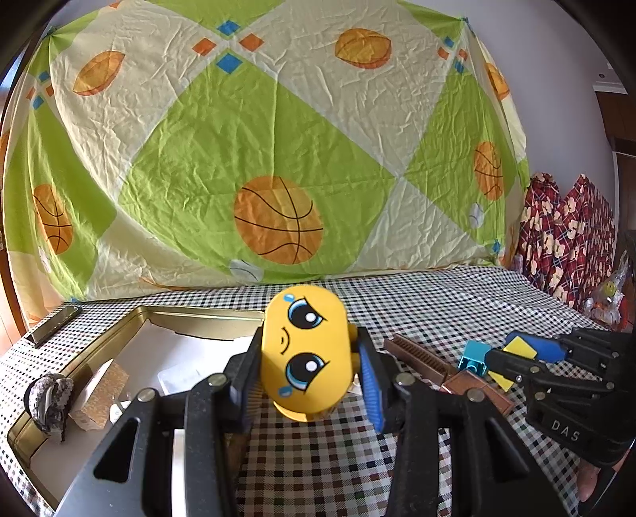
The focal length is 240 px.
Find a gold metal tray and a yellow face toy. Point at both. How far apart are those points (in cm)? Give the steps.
Gold metal tray: pixel (199, 322), depth ≈ 28.3 cm
Yellow face toy: pixel (305, 345), depth ≈ 9.8 cm
Offset across the image ≈ 14.4 cm
Depth offset = 28.3 − 9.8 = 18.5 cm
Straight-line distance = √(offset across the image² + depth offset²) = √(14.4² + 18.5²) = 23.4 cm
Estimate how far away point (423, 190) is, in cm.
44.7
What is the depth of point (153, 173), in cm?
32.6
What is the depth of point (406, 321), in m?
0.330
